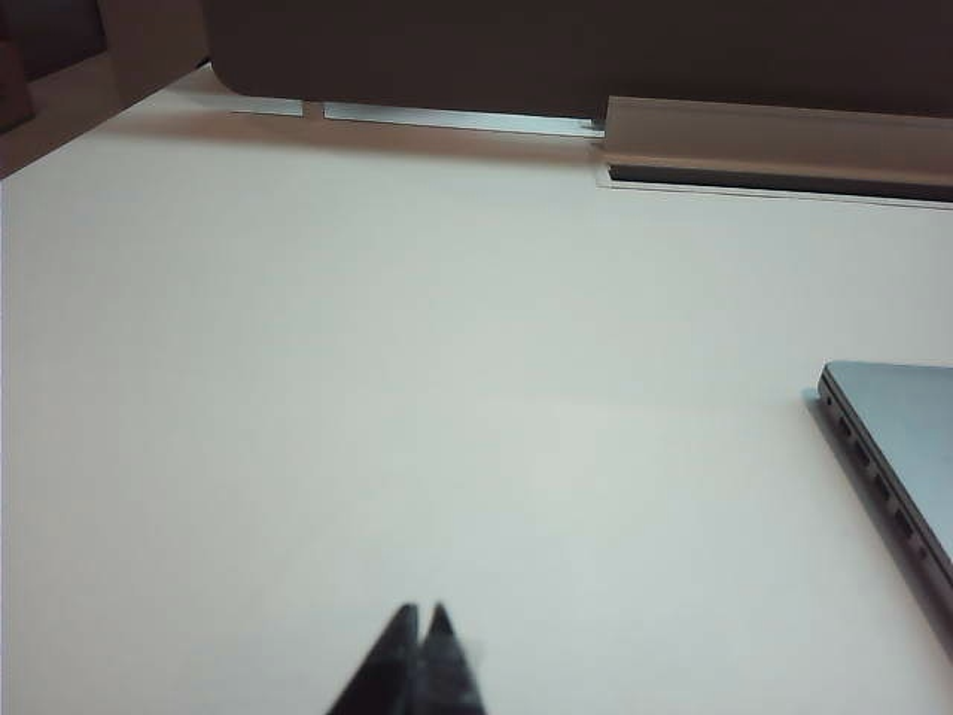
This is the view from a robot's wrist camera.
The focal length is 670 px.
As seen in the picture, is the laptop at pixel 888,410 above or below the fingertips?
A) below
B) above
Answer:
B) above
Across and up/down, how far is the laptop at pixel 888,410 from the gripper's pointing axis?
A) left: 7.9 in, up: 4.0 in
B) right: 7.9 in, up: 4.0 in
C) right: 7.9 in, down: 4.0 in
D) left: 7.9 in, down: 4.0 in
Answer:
C) right: 7.9 in, down: 4.0 in
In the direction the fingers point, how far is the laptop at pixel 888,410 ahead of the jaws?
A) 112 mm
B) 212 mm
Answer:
B) 212 mm
